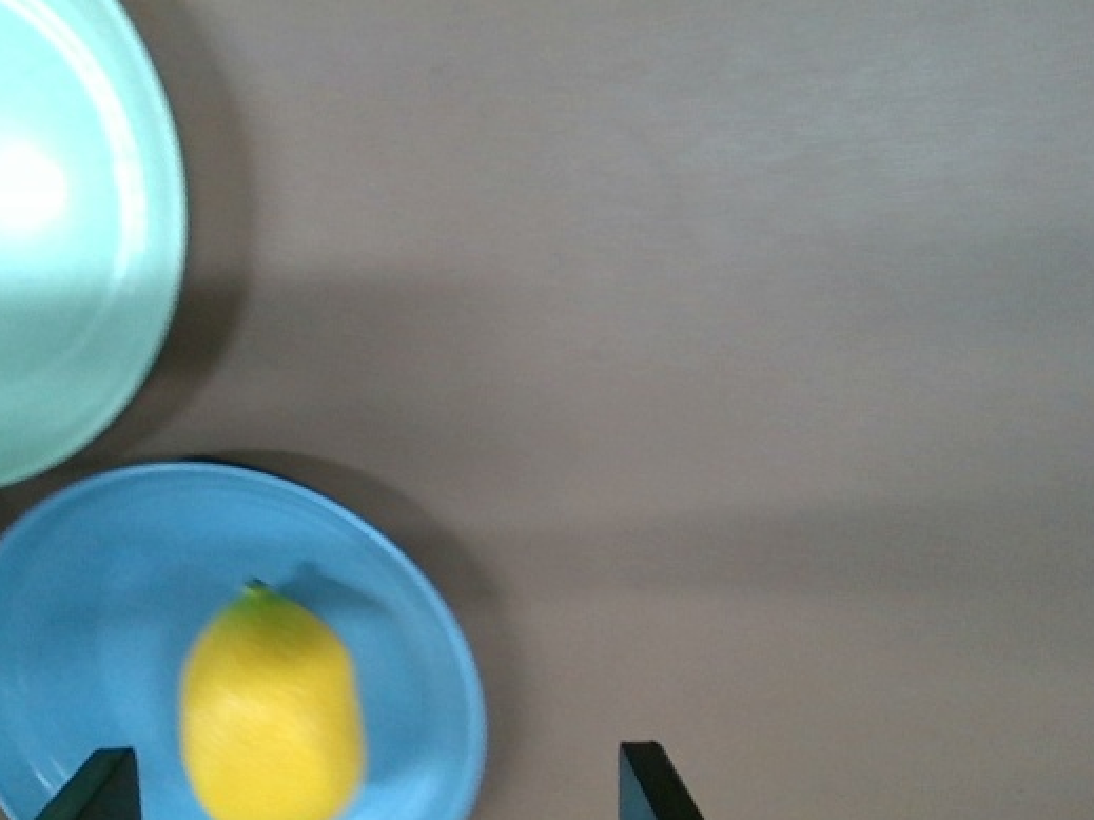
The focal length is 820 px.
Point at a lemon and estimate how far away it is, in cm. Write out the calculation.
Pixel: (272, 719)
Edge pixels: (182, 713), (359, 713)
Apparent span = 359 - 182 = 177 px
Actual span: about 5.9 cm
Distance from the camera = focal length * actual span / apparent span = 820 * 5.9 / 177 = 27.3 cm
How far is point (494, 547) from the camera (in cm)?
29.4
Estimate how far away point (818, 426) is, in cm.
27.1
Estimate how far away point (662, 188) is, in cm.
25.5
